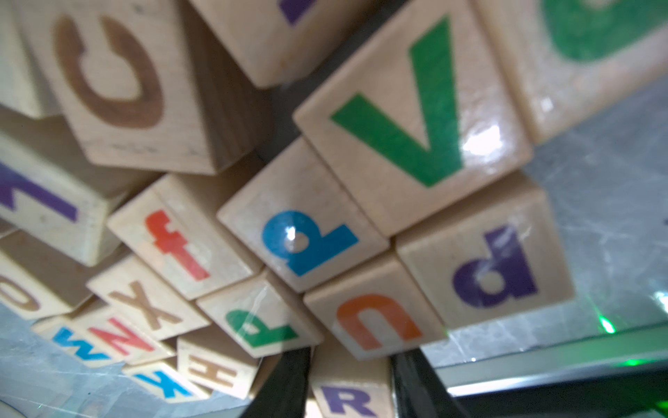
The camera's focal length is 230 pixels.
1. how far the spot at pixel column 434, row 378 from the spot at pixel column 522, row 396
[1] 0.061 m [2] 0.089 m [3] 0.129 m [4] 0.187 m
[2]
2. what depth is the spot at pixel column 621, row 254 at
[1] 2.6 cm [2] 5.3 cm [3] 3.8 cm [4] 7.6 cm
[4]
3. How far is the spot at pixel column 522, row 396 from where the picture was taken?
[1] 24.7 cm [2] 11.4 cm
[2]
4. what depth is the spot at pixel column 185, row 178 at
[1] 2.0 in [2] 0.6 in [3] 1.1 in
[1]
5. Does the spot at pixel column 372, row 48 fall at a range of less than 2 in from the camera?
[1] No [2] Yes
[2]
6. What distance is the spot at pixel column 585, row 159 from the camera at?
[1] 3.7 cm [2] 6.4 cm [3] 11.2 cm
[2]
